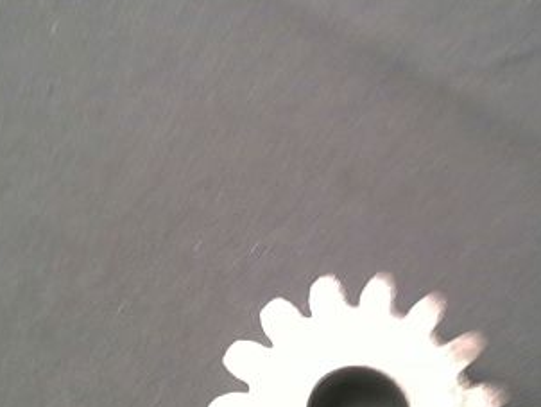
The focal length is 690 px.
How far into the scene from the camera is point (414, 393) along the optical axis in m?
0.102

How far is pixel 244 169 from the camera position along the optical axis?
140 mm

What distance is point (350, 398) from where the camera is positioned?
0.119 meters

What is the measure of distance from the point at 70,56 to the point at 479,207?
0.296 feet

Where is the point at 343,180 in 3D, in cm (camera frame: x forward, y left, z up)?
(13.7, -1.5, 0.4)

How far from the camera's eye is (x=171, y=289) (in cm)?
13.3

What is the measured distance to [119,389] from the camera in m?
0.128

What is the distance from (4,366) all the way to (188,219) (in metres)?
0.044

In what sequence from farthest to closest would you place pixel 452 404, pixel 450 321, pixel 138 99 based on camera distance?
pixel 138 99 > pixel 450 321 > pixel 452 404

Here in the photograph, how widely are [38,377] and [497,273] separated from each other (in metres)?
0.089

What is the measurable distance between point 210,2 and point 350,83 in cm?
3.5

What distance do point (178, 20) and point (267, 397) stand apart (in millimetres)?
86

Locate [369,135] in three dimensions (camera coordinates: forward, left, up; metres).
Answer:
(0.140, -0.020, 0.014)

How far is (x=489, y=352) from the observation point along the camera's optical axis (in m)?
0.124

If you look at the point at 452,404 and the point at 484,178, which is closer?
the point at 452,404

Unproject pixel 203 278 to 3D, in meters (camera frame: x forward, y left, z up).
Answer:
(0.133, 0.013, -0.015)

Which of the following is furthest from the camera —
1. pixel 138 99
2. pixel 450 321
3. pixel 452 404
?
pixel 138 99

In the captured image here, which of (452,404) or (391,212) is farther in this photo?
(391,212)

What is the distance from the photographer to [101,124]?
14.5 centimetres

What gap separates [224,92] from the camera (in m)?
0.145

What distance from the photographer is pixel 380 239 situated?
0.133m

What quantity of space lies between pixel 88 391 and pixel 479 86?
9.8 cm
